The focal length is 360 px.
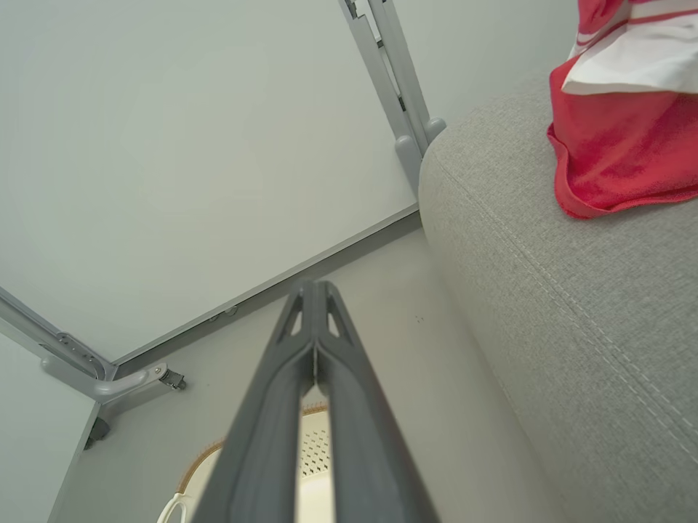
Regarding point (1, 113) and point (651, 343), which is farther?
point (1, 113)

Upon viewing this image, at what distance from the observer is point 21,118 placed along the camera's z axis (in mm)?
563

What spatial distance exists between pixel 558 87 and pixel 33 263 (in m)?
0.980

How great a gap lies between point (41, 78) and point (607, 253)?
2.682 feet

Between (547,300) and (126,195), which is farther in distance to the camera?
(126,195)

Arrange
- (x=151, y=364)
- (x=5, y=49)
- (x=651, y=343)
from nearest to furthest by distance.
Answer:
1. (x=651, y=343)
2. (x=5, y=49)
3. (x=151, y=364)

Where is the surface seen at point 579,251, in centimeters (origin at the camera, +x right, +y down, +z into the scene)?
(14.8, -0.6, 24.8)

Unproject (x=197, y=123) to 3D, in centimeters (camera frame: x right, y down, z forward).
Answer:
(-28.5, -26.3, 64.0)

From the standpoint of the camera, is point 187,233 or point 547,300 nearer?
point 547,300

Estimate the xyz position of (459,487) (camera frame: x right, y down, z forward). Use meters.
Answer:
(0.143, 0.293, 0.478)

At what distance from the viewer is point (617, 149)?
236 millimetres

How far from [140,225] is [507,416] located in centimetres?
75.8

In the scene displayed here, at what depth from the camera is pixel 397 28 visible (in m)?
0.631

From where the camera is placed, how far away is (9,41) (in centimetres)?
49.9

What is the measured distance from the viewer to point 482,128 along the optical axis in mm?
401

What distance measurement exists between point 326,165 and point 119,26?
1.425 ft

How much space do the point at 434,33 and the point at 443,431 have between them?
0.664 metres

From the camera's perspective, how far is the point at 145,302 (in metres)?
0.836

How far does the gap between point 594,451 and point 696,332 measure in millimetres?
88

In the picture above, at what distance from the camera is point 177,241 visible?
0.763 meters

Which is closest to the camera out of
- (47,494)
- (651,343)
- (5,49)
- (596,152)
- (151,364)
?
(651,343)

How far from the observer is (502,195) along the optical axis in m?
0.323

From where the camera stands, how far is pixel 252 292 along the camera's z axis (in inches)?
34.77
